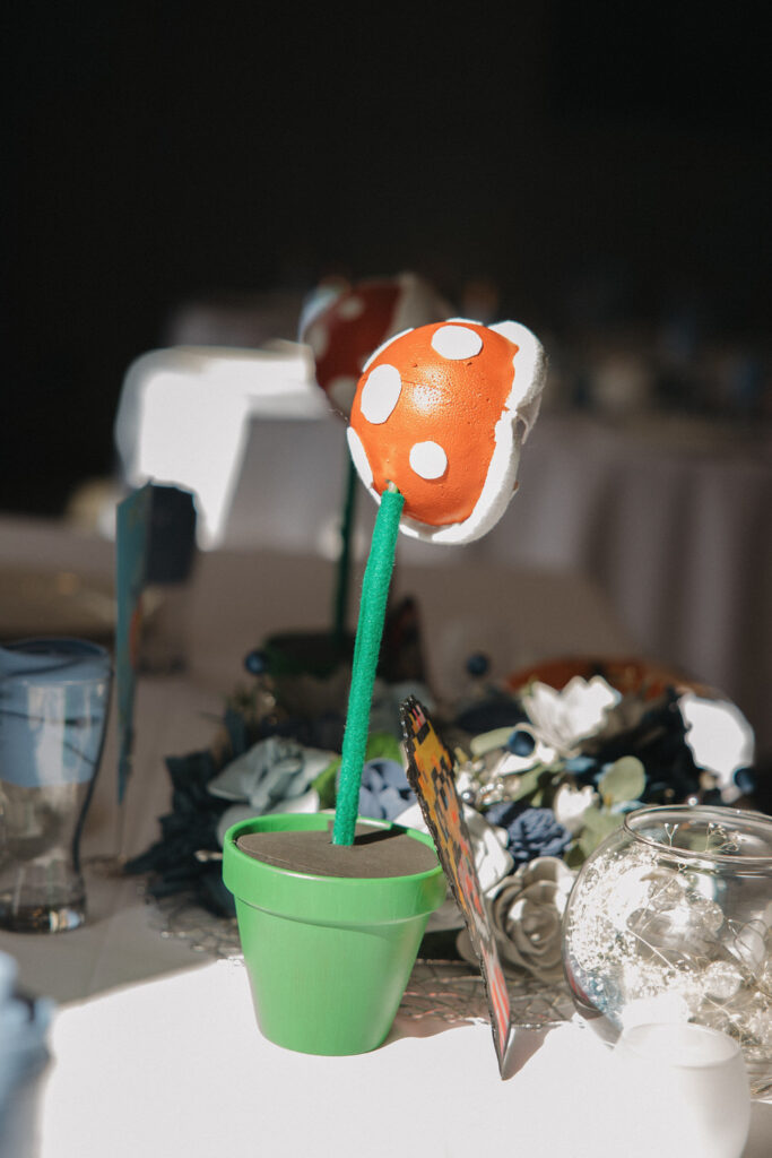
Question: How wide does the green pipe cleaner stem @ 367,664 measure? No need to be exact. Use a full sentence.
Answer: The green pipe cleaner stem @ 367,664 is approximately 10 millimetres in width.

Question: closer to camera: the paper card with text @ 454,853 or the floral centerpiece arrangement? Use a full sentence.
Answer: Between the paper card with text @ 454,853 and the floral centerpiece arrangement, the one more in the foreground is the paper card with text.

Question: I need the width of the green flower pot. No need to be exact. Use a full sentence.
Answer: The real-world width of the green flower pot is close to 96 millimetres.

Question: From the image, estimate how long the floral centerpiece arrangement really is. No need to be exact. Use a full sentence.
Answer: Judging from the image, the floral centerpiece arrangement is about 316 millimetres long.

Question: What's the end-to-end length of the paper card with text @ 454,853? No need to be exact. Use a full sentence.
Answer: The span of the paper card with text @ 454,853 along its longest direction is 175 millimetres.

